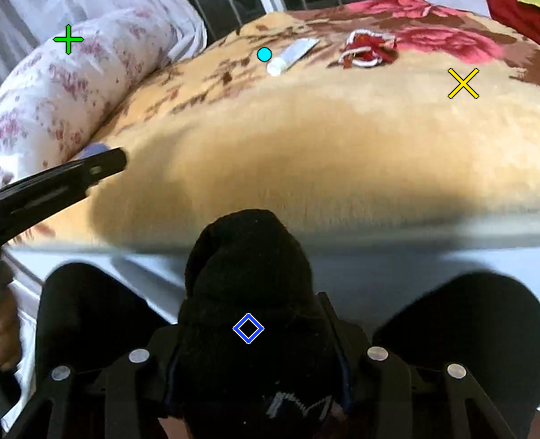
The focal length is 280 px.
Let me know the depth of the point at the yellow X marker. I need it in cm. 16.3 centimeters
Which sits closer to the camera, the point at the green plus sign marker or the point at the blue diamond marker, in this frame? The point at the blue diamond marker
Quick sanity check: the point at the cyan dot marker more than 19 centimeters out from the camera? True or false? True
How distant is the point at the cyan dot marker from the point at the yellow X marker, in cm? 34.7 centimeters
